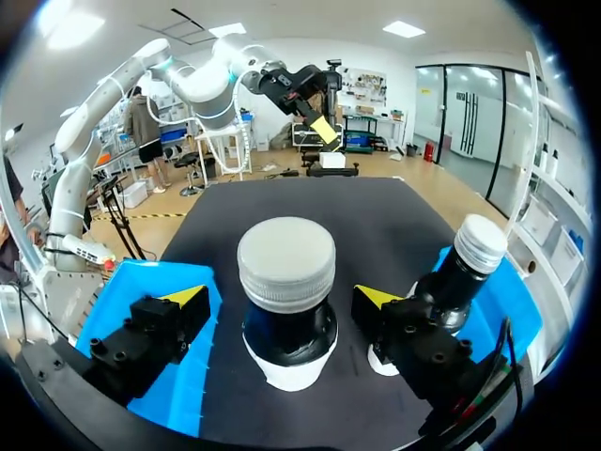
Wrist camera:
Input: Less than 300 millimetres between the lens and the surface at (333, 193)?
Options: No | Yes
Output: No
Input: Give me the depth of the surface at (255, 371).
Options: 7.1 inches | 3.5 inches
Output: 7.1 inches
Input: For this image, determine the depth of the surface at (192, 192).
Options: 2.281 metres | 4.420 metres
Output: 2.281 metres
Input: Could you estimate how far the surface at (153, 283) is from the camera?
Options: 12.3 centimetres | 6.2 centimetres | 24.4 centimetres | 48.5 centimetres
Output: 24.4 centimetres
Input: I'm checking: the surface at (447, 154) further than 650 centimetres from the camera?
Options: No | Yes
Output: No
